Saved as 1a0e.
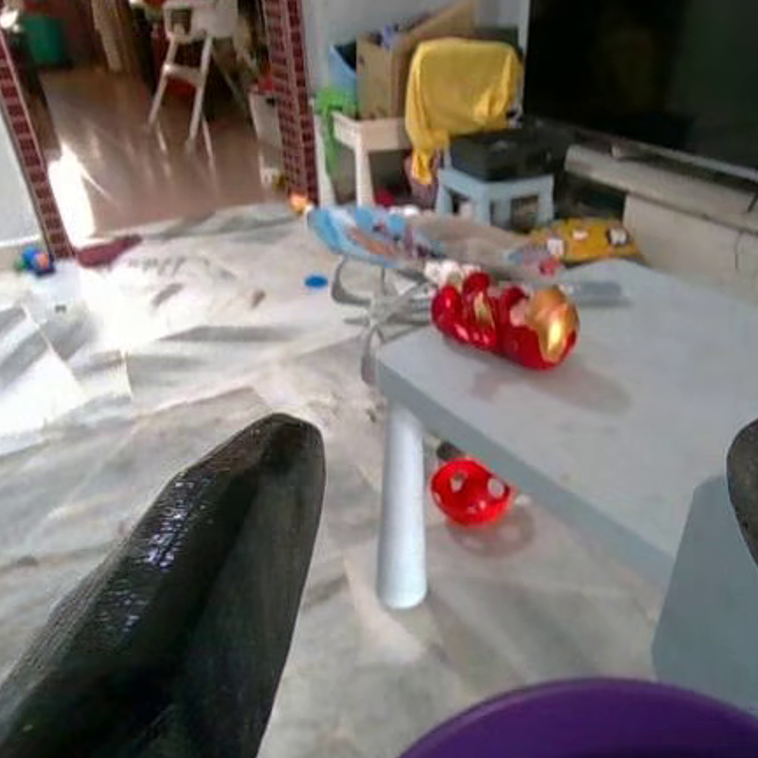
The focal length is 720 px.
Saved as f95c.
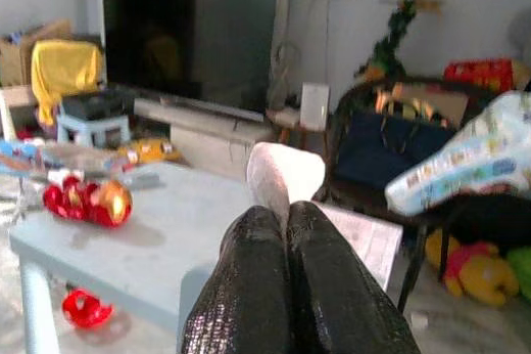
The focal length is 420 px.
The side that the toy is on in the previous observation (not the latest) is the right.
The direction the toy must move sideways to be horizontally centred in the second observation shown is right.
